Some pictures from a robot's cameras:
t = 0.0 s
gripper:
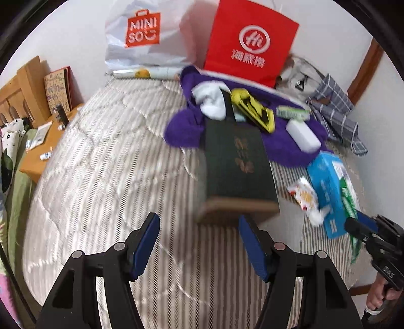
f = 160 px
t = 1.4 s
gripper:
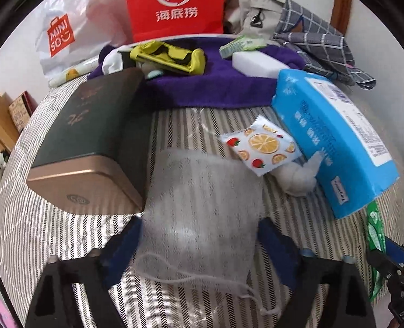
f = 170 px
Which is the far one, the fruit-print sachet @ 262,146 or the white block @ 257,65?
the white block
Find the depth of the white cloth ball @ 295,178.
approximately 11.5 centimeters
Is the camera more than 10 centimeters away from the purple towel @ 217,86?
yes
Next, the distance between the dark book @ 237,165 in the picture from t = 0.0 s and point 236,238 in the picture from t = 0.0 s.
approximately 9.2 centimeters
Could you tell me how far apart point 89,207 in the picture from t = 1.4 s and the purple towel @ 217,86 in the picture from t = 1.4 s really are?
approximately 16.6 centimeters
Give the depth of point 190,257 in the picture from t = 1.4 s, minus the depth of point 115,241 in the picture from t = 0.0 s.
-4.8 centimeters
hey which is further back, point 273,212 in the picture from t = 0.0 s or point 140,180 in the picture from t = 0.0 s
point 140,180 in the picture from t = 0.0 s
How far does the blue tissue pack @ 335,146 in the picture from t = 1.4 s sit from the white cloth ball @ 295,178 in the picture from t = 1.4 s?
approximately 4.5 centimeters
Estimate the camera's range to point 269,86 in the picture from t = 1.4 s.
approximately 16.9 centimeters
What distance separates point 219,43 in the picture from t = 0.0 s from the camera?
approximately 29.9 centimeters
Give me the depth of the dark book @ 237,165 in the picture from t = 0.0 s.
approximately 15.4 centimeters
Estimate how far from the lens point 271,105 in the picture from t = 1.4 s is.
approximately 19.0 centimeters
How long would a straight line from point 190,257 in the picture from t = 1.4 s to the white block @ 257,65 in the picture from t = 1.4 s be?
approximately 23.7 centimeters
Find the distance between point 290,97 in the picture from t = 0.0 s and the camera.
approximately 36.6 centimeters
